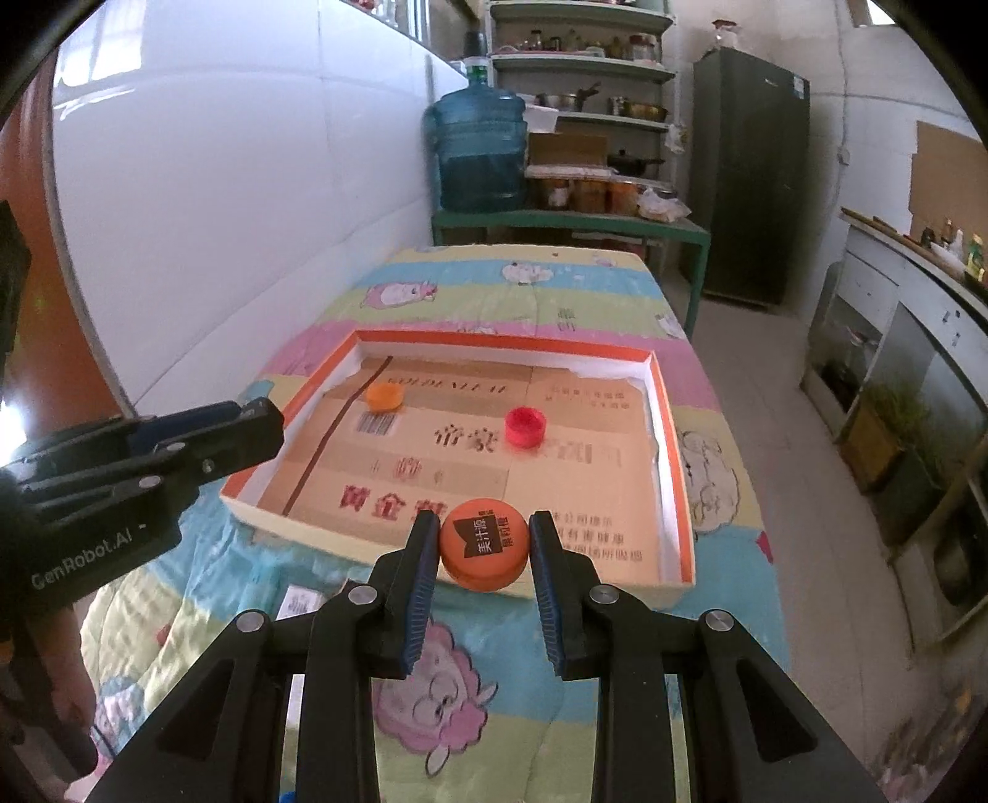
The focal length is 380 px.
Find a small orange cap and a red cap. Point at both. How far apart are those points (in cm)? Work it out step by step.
Small orange cap: at (385, 396), depth ≈ 30.7 cm
Red cap: at (527, 427), depth ≈ 27.7 cm
Difference across the image ≈ 11.6 cm
Depth difference = 30.7 - 27.7 = 3.0 cm
Total distance = sqrt(difference across the image^2 + depth difference^2) = sqrt(11.6^2 + 3.0^2) = 12.0 cm
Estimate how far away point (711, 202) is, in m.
1.455
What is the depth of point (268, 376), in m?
0.381
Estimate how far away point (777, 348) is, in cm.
139.5
